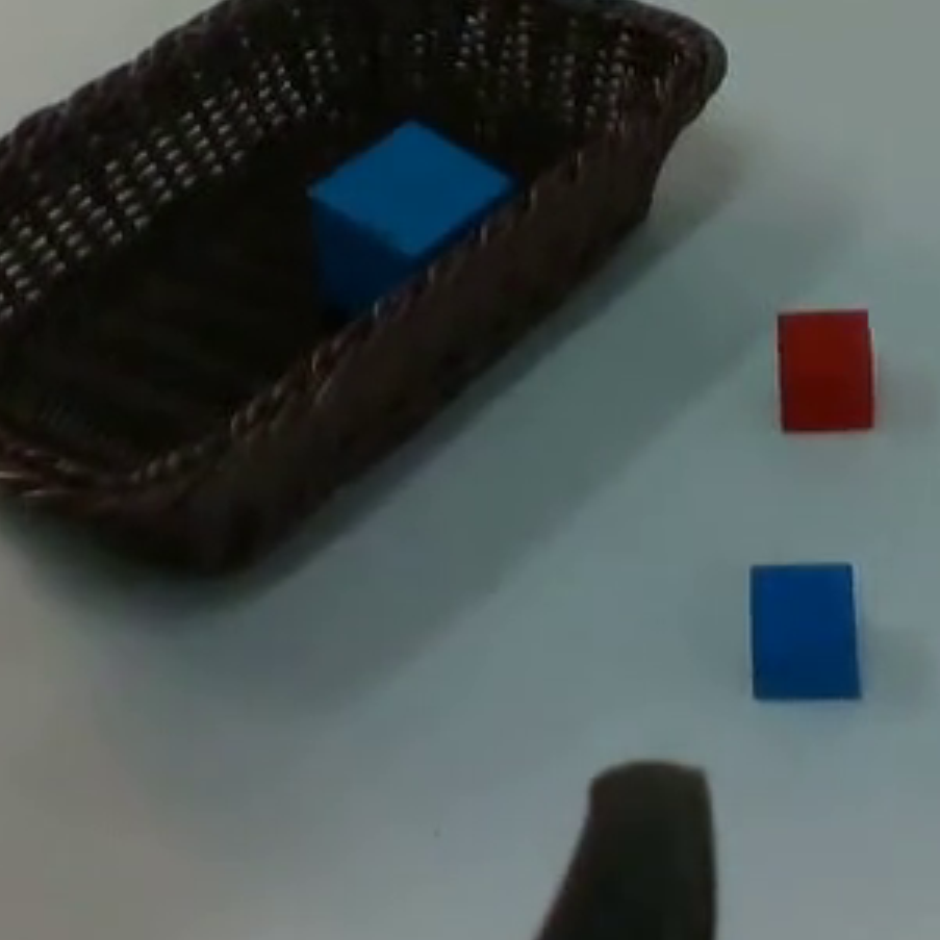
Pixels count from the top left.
Prompt: How broad is the red block near (x=826, y=345)?
a. 2.9cm
b. 5.6cm
Response: a

Prompt: i wonder if the small blue block near (x=804, y=607) is wider than 4cm
a. Yes
b. No
Response: b

Prompt: What's the big blue block near (x=410, y=195)'s width?
a. 0.7cm
b. 6.2cm
c. 1.5cm
d. 3.0cm
Response: b

Prompt: Depth to the basket, please.
a. 113.6cm
b. 66.6cm
c. 193.6cm
d. 39.1cm
Response: b

